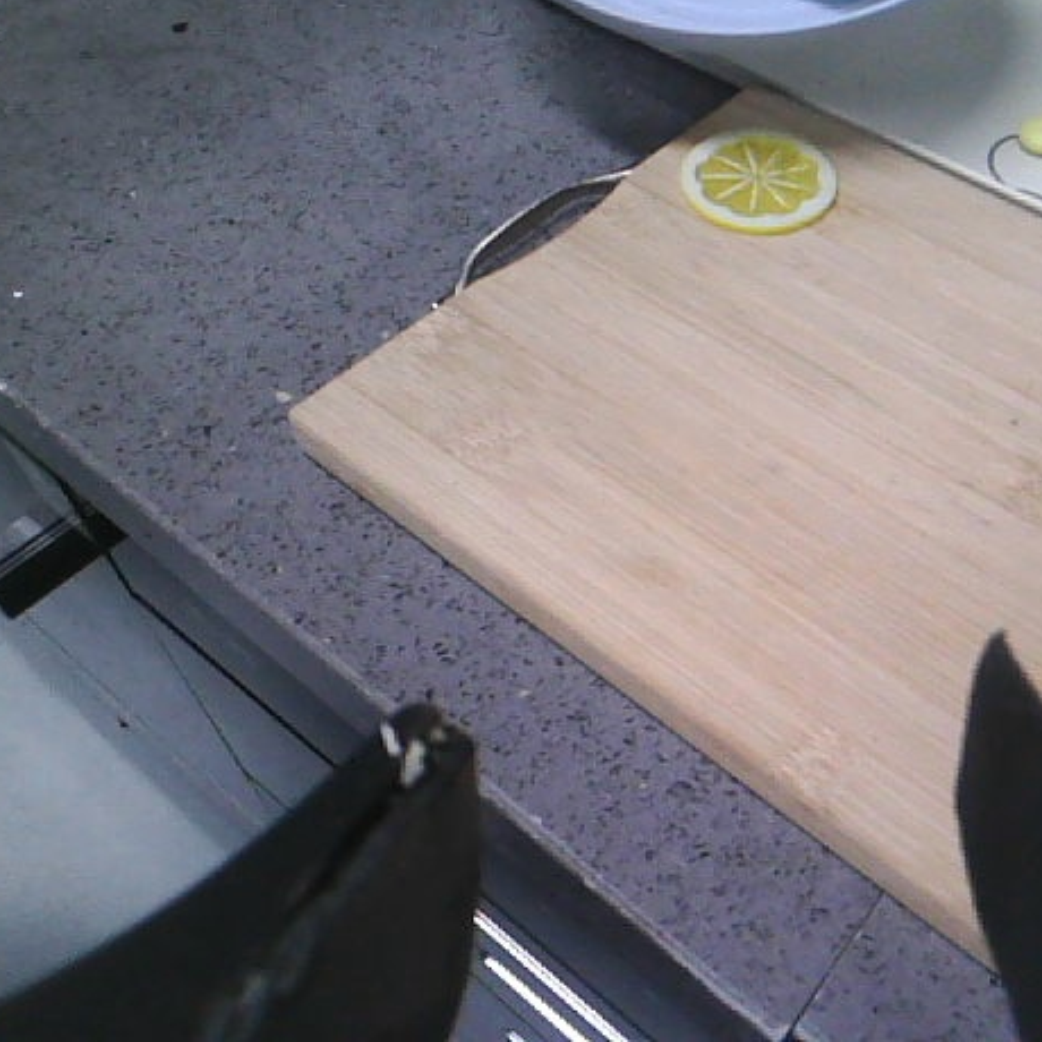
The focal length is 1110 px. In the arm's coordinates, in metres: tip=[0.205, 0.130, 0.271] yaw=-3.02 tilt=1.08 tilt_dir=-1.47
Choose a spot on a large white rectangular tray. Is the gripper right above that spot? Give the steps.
Large white rectangular tray: at (938, 73)
Spot straight below the gripper: below the image
Gap right in the image ≈ 0.112 m
Gap up in the image ≈ 0.404 m
Image right, in the arm's axes = (cos(yaw), sin(yaw)) = (cos(-3.02), sin(-3.02)) = (-0.993, -0.121)
Image up, in the arm's axes = (-sin(yaw), cos(yaw)) = (0.121, -0.993)
Move = gap right · image right + gap up · image up = 0.112 · (-0.993, -0.121) + 0.404 · (0.121, -0.993) = (-0.062, -0.415) m
Goal = tip + move = (0.205, 0.130) + (-0.062, -0.415) = (0.143, -0.285) m
Distance to move = √((-0.062)² + (-0.415)²) = 0.420 m
Lined up (within 0.02 m)? 0.420 ≥ 0.02, so no
